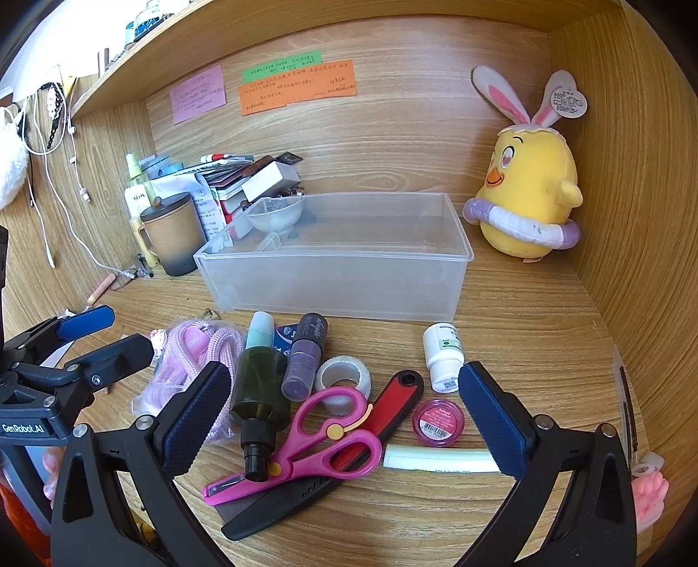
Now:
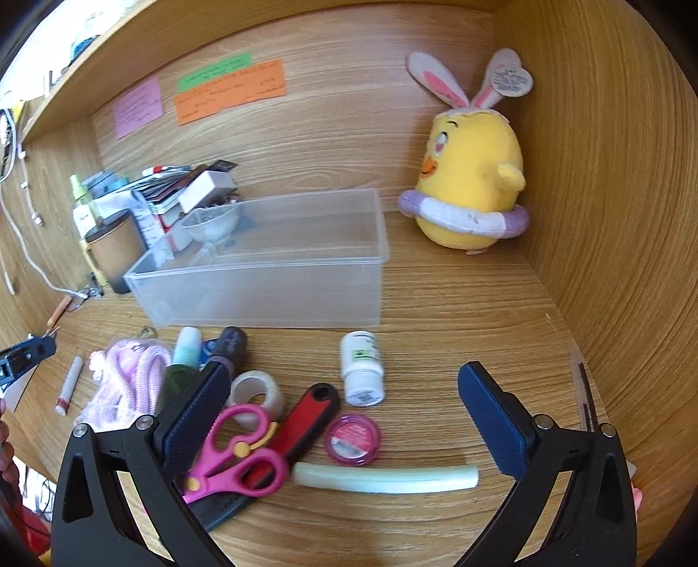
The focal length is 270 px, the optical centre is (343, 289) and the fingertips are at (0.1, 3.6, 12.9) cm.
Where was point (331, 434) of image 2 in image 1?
[419, 417]
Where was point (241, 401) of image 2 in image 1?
[328, 385]
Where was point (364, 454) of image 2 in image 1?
[449, 436]
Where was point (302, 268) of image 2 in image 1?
[381, 261]
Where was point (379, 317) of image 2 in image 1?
[453, 313]
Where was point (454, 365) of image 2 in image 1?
[519, 360]
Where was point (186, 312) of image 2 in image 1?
[253, 298]
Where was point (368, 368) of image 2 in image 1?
[454, 356]
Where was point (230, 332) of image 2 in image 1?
[312, 318]
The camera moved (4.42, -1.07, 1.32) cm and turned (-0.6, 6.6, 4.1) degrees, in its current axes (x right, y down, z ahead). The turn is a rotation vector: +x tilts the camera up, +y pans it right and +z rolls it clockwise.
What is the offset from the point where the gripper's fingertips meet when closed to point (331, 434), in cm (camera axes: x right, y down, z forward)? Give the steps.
Same point in image 1: (419, 417)
Lens distortion: too large to triangulate
Depth ≈ 15.1 cm
Right of the camera ≈ -0.8 cm
Down from the camera ≈ 9.0 cm
From the fingertips = (right, down, depth) - fingertips = (-0.8, 9.0, 15.1) - (0.1, 3.6, 12.9) = (-0.9, 5.4, 2.2) cm
Between the fingers? no
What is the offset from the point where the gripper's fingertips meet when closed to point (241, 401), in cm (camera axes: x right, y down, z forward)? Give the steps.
Same point in image 1: (328, 385)
Lens distortion: too large to triangulate
Depth ≈ 17.1 cm
Right of the camera ≈ -7.3 cm
Down from the camera ≈ 8.0 cm
From the fingertips = (right, down, depth) - fingertips = (-7.3, 8.0, 17.1) - (0.1, 3.6, 12.9) = (-7.4, 4.4, 4.2) cm
Between the fingers? no
